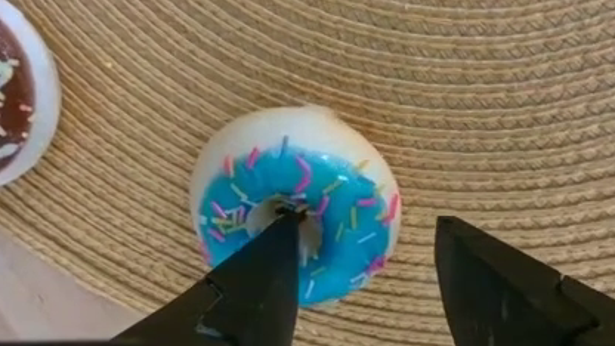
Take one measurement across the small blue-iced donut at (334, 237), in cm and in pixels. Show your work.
Real span ≈ 4.7 cm
Edge pixels: (200, 156), (394, 244)
Apparent span = sqrt((394 - 200)^2 + (244 - 156)^2) = 213 px
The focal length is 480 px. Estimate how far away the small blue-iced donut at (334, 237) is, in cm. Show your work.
Distance = focal length * real span / apparent span = 480 * 4.7 / 213 = 10.6 cm
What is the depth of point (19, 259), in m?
0.14
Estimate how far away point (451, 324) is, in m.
0.10
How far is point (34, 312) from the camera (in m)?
0.15
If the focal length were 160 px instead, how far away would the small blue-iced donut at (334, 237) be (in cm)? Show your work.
Distance = focal length * real span / apparent span = 160 * 4.7 / 213 = 3.5 cm
